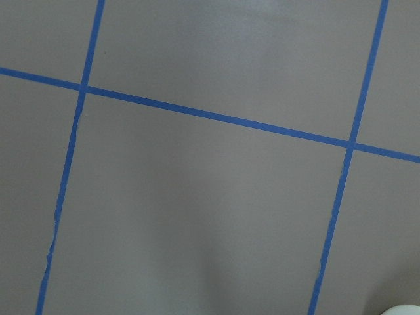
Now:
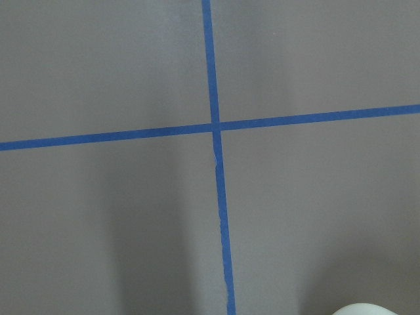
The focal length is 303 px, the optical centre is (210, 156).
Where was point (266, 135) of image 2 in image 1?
[386, 163]
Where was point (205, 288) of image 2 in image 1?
[303, 263]
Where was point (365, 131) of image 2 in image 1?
out of view
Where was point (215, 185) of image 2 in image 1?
[335, 189]
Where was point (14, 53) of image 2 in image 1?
[208, 35]
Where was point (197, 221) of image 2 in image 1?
[313, 212]
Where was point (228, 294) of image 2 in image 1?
[318, 272]
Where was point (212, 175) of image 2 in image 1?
[335, 181]
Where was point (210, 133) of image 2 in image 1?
[345, 149]
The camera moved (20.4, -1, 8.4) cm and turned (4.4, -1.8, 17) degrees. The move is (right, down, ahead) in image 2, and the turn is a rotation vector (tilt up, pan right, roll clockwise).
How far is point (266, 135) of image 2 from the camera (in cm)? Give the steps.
Same point in image 1: (386, 163)
Lens distortion: small
With the camera's turn undone = (386, 163) rotated by (-4.4, 1.8, -17) degrees = (396, 132)
Parallax in x = 396 - 266 = 130 px
Pixels from centre = 396 - 210 = 186 px
Depth = (focal length * move right - pixels from centre * move ahead) / parallax = (303 * 20.4 - 186 * 8.4) / 130 = (6181.2 - 1562.4) / 130 = 4618.8 / 130 = 35.5 cm
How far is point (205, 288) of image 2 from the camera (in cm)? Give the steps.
Same point in image 1: (303, 263)
Lens distortion: small
With the camera's turn undone = (303, 263) rotated by (-4.4, 1.8, -17) degrees = (348, 256)
Parallax in x = 348 - 205 = 143 px
Pixels from centre = 348 - 210 = 138 px
Depth = (focal length * move right - pixels from centre * move ahead) / parallax = (303 * 20.4 - 138 * 8.4) / 143 = (6181.2 - 1159.2) / 143 = 5022 / 143 = 35.1 cm
